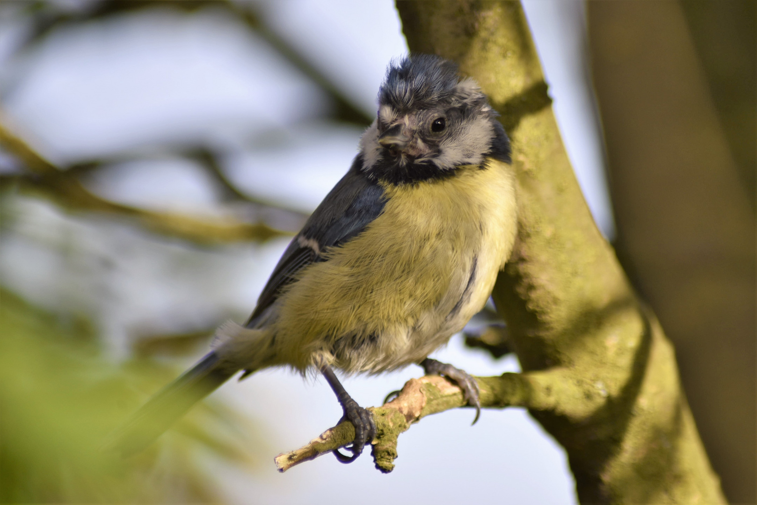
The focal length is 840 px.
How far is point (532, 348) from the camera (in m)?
0.187
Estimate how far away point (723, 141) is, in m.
0.257
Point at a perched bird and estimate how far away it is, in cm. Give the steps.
Pixel: (377, 254)
Opposite edges: (134, 451), (495, 112)
Apparent size = sqrt((495 - 134)**2 + (451 - 112)**2) = 495 px
Physical size ~ 10.8 cm
Distance from the camera = focal length * physical size / apparent size = 840 * 10.8 / 495 = 18.3 cm
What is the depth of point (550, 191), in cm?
17.7
